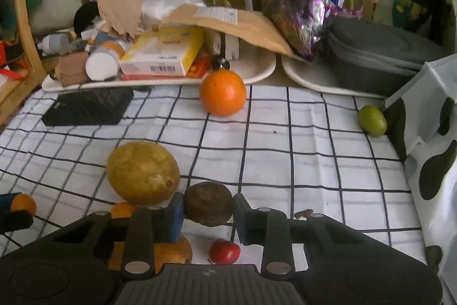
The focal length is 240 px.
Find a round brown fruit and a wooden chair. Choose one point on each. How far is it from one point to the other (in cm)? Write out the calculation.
Round brown fruit: pixel (208, 203), depth ≈ 12.4 cm
Wooden chair: pixel (22, 23), depth ≈ 54.9 cm
Gap in the image plane ≈ 75.3 cm
Depth gap = 54.9 − 12.4 = 42.5 cm
Total distance = √(gap in the image plane² + depth gap²) = √(75.3² + 42.5²) = 86.5 cm
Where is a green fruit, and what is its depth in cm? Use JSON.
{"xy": [372, 116], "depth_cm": 21.7}
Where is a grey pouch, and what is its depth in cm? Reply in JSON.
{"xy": [378, 58], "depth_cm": 20.9}
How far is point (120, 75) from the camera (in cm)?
34.4
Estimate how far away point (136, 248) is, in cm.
6.5
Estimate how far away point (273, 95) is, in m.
0.28
